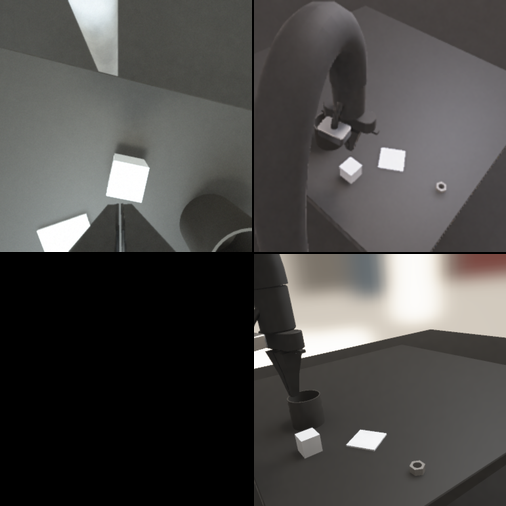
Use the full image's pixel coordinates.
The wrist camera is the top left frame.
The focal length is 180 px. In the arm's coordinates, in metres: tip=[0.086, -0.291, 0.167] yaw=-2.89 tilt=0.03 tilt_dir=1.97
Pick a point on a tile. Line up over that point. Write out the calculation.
Tile: at (63, 234)
Spot straight below the gripper: (119, 168)
Gap right in the image ~ -0.078 m
Gap up in the image ~ -0.101 m
Image right, in the arm's axes = (cos(yaw), sin(yaw)) = (cos(-2.89), sin(-2.89)) = (-0.969, -0.249)
Image up, in the arm's axes = (-sin(yaw), cos(yaw)) = (0.249, -0.969)
Move = gap right * image right + gap up * image up = -0.078 * (-0.969, -0.249) + (-0.101) * (0.249, -0.969) = (0.050, 0.117) m
Goal = tip + move = (0.086, -0.291) + (0.050, 0.117) = (0.136, -0.174) m
Distance to move = sqrt(0.050**2 + 0.117**2) = 0.127 m
Lined up before moving (within 0.02 m)? 0.127 >= 0.02, so no
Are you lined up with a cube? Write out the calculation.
Cube: at (127, 178)
Spot straight below the gripper: (119, 168)
Gap right in the image ~ 0.010 m
Gap up in the image ~ -0.012 m
Image right, in the arm's axes = (cos(yaw), sin(yaw)) = (cos(-2.89), sin(-2.89)) = (-0.969, -0.249)
Image up, in the arm's axes = (-sin(yaw), cos(yaw)) = (0.249, -0.969)
Move = gap right * image right + gap up * image up = 0.010 * (-0.969, -0.249) + (-0.012) * (0.249, -0.969) = (-0.013, 0.009) m
Goal = tip + move = (0.086, -0.291) + (-0.013, 0.009) = (0.073, -0.282) m
Distance to move = sqrt((-0.013)**2 + 0.009**2) = 0.016 m
Lined up (within 0.02 m)? 0.016 < 0.02, so yes
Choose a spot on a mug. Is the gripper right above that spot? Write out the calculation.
Mug: at (222, 223)
Spot straight below the gripper: (119, 168)
Gap right in the image ~ 0.109 m
Gap up in the image ~ -0.056 m
Image right, in the arm's axes = (cos(yaw), sin(yaw)) = (cos(-2.89), sin(-2.89)) = (-0.969, -0.249)
Image up, in the arm's axes = (-sin(yaw), cos(yaw)) = (0.249, -0.969)
Move = gap right * image right + gap up * image up = 0.109 * (-0.969, -0.249) + (-0.056) * (0.249, -0.969) = (-0.120, 0.027) m
Goal = tip + move = (0.086, -0.291) + (-0.120, 0.027) = (-0.034, -0.264) m
Distance to move = sqrt((-0.120)**2 + 0.027**2) = 0.123 m
Lined up (within 0.02 m)? 0.123 >= 0.02, so no
